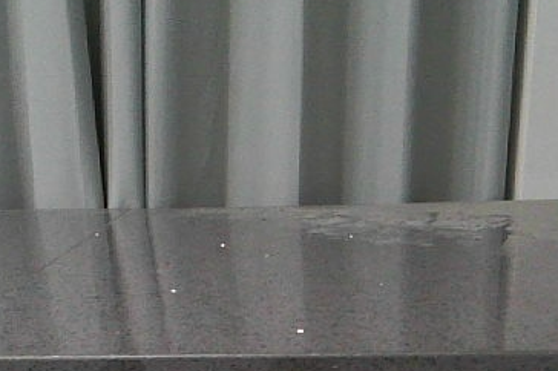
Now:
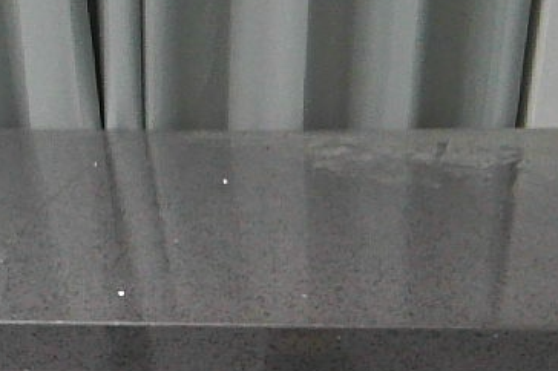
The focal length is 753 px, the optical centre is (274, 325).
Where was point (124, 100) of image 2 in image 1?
[126, 180]
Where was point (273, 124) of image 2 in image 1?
[270, 202]
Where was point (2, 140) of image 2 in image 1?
[6, 218]
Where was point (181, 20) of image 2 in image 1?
[181, 106]
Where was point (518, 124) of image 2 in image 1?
[507, 198]
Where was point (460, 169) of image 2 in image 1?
[452, 232]
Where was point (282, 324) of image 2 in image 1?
[278, 355]
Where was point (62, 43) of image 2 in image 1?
[67, 128]
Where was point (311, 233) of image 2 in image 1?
[307, 284]
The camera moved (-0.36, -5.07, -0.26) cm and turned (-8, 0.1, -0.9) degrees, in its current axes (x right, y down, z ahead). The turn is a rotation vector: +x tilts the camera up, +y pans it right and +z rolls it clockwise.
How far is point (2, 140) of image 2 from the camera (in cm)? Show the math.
Match in image 1: (6, 218)
Lens distortion: small
Corrected for the turn = (6, 218) rotated by (8, -0.1, 0.9) degrees = (-1, 103)
Shift in y = 103 − 140 = -37 px
Pixels from centre = 103 − 325 = -222 px
Depth = (focal length × move down − pixels from centre × move ahead) / shift = (753 × (-5.07) − (-222) × (-0.26)) / (-37) = (-3817.71 − 57.72) / (-37) = -3875.43 / (-37) = 104.7 cm
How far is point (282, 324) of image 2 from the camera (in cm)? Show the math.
Match in image 1: (278, 355)
Lens distortion: small
Corrected for the turn = (278, 355) rotated by (8, -0.1, 0.9) degrees = (277, 250)
Shift in y = 250 − 324 = -74 px
Pixels from centre = 250 − 325 = -75 px
Depth = (focal length × move down − pixels from centre × move ahead) / shift = (753 × (-5.07) − (-75) × (-0.26)) / (-74) = (-3817.71 − 19.5) / (-74) = -3837.21 / (-74) = 51.9 cm
